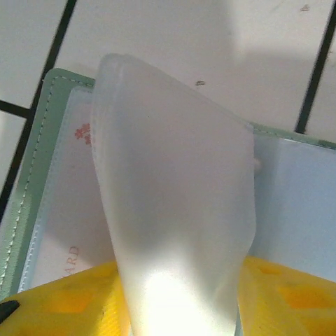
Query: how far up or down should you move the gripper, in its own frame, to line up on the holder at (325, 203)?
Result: 0.6 in up
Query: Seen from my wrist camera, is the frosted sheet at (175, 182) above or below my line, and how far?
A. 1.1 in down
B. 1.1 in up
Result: B
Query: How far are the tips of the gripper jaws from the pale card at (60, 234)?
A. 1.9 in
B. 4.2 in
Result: A
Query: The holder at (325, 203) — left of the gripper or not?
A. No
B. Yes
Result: A
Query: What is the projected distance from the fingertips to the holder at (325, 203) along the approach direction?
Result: 0.8 in
